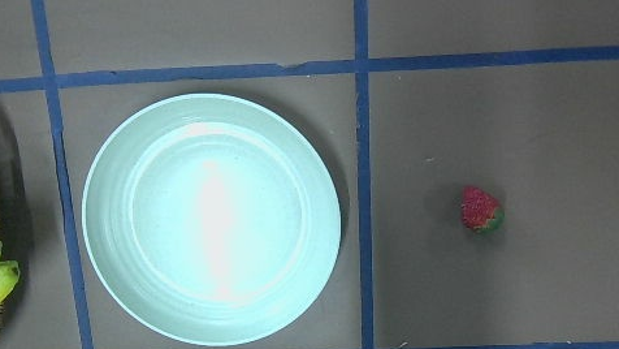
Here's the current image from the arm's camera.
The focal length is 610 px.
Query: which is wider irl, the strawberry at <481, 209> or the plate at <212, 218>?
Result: the plate
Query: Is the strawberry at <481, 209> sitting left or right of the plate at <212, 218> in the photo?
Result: right
